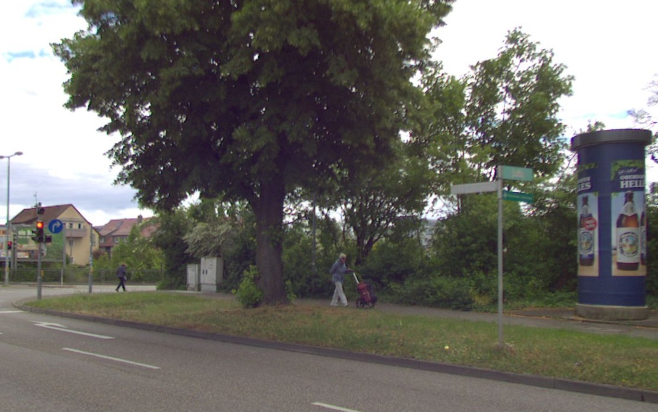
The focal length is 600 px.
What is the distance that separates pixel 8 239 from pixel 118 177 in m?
26.7

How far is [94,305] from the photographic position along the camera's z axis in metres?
16.8

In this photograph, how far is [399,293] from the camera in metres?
18.3

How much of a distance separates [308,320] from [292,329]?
512mm

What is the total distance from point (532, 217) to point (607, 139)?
17.1 ft

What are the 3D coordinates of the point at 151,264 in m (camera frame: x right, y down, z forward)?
(-14.46, 4.63, 47.42)

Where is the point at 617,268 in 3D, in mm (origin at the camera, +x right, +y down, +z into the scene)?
(6326, 1388, 14235)

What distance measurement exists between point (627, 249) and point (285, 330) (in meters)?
7.97

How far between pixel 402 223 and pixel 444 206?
1.68 metres

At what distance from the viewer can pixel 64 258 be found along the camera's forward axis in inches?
1787

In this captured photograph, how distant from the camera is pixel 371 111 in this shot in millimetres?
13220

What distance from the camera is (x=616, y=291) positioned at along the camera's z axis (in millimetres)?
14189

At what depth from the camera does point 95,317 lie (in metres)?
15.3

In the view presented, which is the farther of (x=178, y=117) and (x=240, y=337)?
(x=178, y=117)

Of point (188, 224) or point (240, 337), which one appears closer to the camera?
point (240, 337)

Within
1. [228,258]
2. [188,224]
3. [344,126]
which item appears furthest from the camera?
[188,224]

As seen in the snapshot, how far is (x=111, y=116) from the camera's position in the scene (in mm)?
17222

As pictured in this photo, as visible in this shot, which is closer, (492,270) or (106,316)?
(106,316)

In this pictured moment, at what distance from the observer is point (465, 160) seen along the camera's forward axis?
18874 mm

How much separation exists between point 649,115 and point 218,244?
15.9 m

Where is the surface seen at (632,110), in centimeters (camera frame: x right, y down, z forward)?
(755, -230, 1648)

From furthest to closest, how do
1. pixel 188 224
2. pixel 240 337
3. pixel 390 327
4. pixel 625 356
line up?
pixel 188 224 > pixel 240 337 > pixel 390 327 > pixel 625 356

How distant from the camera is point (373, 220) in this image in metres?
22.2
